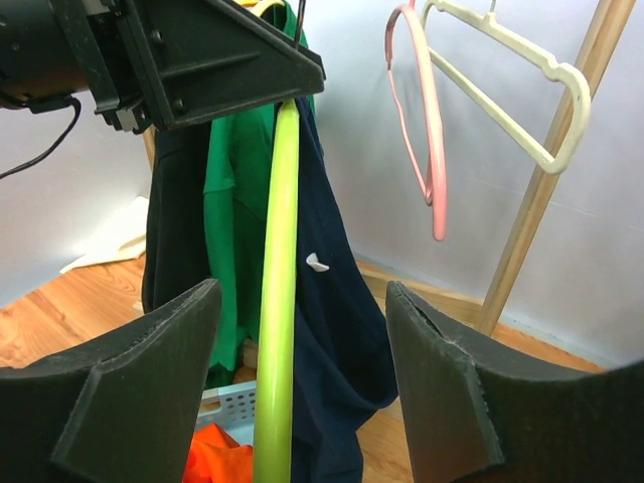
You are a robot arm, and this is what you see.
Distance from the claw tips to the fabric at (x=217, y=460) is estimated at 33.5 centimetres.
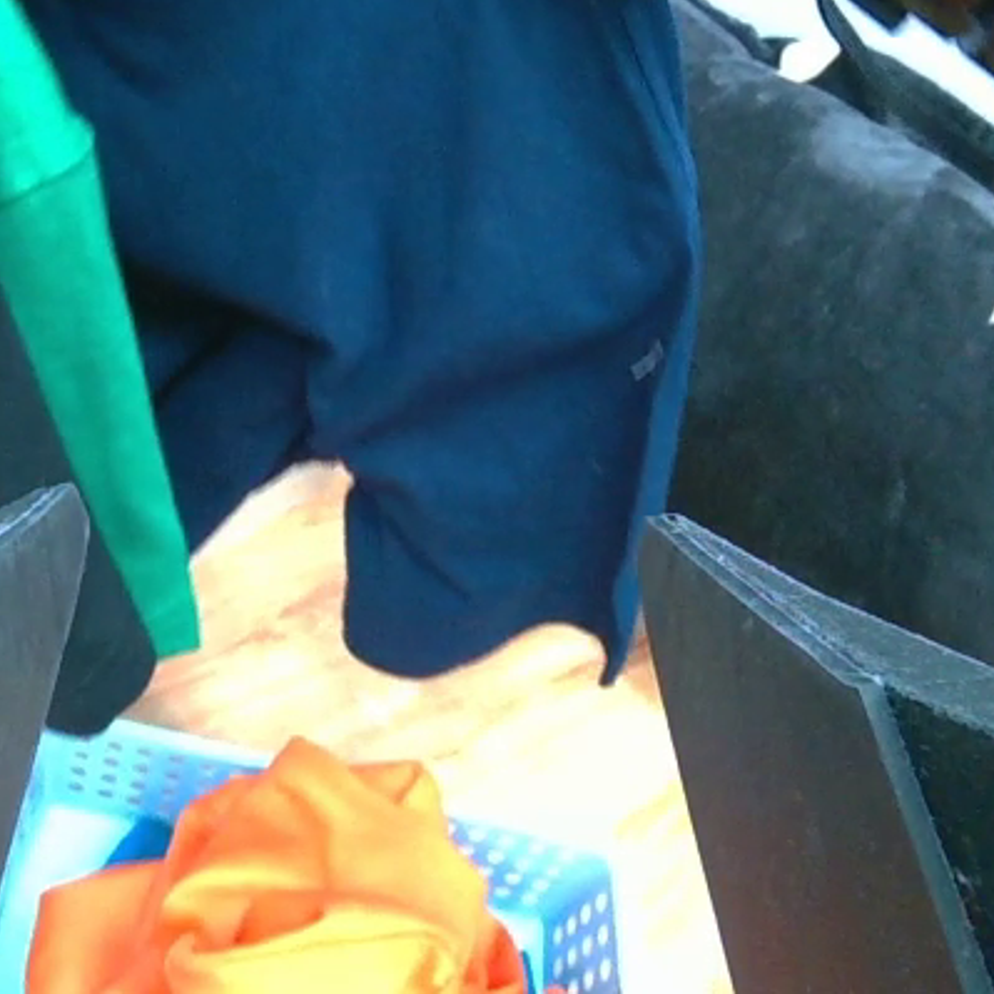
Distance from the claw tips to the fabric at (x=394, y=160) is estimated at 15.9 centimetres.
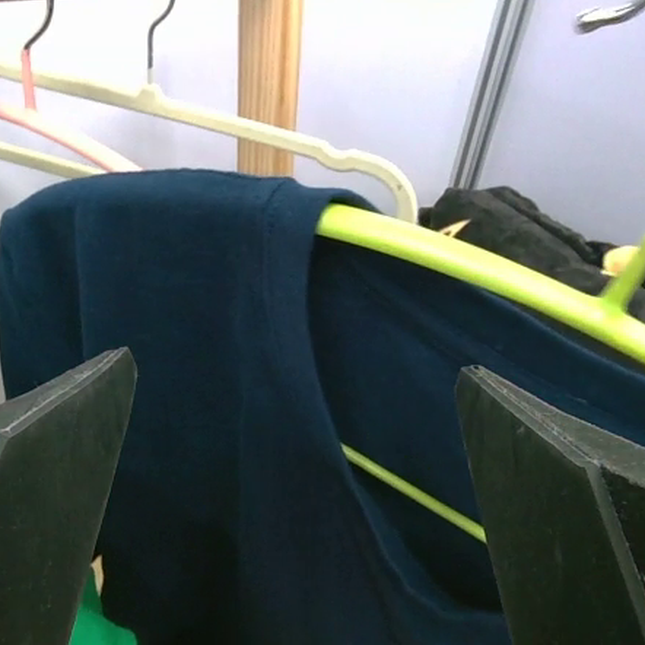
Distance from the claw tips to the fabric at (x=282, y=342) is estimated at 3.0 centimetres.
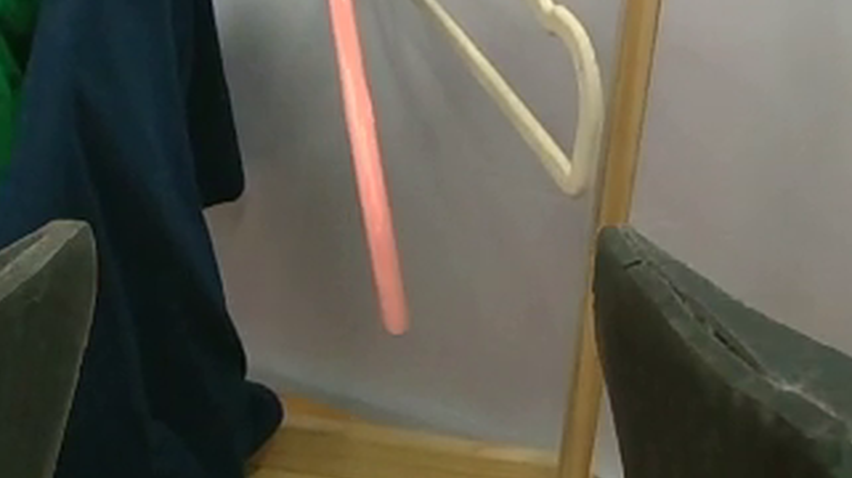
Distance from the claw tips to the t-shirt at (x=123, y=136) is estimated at 31.1 centimetres.
